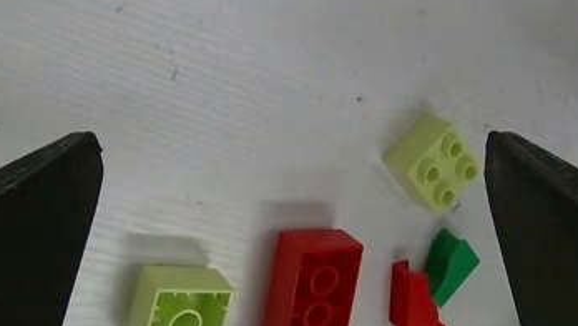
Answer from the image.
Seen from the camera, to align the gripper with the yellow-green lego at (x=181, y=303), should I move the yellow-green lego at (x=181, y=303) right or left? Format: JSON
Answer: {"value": "right"}
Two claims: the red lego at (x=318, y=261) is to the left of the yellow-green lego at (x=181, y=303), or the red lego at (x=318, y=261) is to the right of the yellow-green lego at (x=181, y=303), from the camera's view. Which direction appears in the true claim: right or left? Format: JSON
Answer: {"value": "right"}
